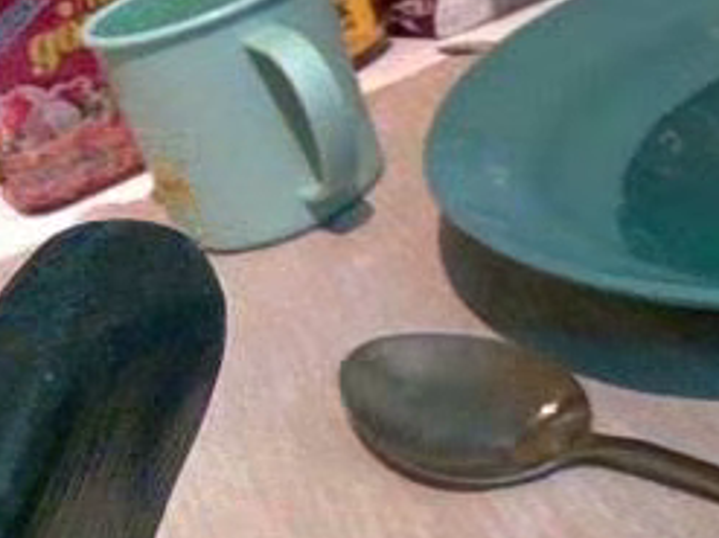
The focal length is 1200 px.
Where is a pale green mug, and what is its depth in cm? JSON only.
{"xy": [222, 56], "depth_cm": 35.1}
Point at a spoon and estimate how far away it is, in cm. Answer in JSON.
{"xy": [461, 408], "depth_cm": 25.9}
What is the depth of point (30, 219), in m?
0.481
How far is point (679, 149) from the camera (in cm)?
32.8
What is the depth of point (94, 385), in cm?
7.5
